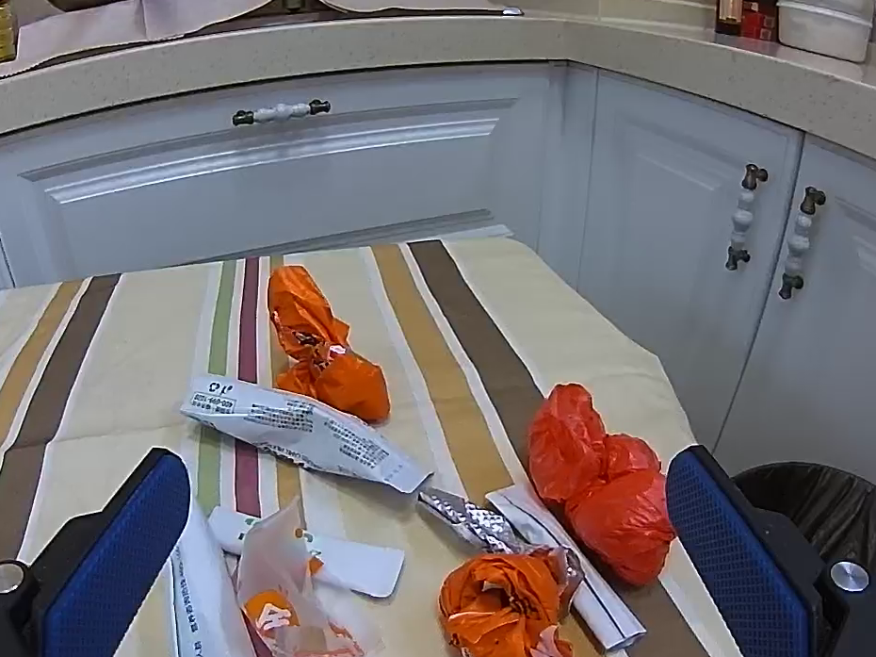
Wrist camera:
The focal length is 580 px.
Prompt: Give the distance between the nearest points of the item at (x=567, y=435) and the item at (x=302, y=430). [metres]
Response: 0.047 metres

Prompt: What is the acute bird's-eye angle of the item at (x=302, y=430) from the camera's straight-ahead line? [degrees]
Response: 69 degrees

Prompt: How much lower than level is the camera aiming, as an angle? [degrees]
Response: 33 degrees

